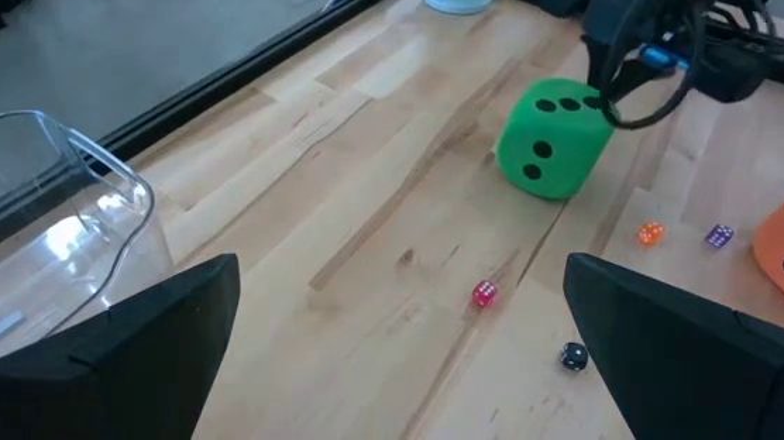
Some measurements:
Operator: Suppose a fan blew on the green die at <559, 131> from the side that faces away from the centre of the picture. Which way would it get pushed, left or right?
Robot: Left.
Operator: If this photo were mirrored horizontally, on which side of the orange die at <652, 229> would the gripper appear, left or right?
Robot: Right.
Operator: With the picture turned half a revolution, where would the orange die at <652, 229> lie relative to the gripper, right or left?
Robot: Left.
